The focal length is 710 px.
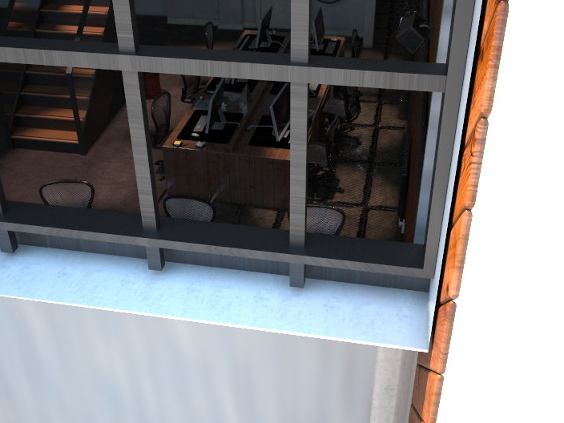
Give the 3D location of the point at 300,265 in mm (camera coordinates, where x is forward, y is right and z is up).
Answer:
(2925, 77, -221)

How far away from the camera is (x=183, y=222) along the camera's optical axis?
3008 millimetres

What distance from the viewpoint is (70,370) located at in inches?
162

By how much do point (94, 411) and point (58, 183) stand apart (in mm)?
3864

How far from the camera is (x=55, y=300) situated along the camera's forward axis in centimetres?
297

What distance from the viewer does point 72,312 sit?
12.6ft

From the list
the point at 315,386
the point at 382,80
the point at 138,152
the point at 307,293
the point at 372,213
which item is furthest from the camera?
the point at 372,213

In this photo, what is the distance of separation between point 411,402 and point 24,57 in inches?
100

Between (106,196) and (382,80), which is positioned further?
(106,196)

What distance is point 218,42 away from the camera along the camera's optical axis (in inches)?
536

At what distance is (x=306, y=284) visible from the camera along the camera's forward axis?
306 cm

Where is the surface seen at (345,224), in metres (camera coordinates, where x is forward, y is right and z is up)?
(8.76, 0.78, -0.16)

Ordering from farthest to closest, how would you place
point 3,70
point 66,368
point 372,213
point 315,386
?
point 3,70 > point 372,213 > point 66,368 > point 315,386

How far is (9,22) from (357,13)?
21.7 ft

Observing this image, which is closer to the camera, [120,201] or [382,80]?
[382,80]

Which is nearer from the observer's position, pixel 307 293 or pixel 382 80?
pixel 382 80

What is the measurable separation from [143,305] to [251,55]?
3.77ft

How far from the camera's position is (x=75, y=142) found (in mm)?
10030

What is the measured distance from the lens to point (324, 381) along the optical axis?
12.4ft

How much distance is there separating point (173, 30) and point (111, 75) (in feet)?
12.4

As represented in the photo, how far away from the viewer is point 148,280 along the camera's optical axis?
3073mm

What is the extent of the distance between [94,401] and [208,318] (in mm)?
1741

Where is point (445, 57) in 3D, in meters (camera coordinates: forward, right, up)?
(2.67, 0.62, 0.58)
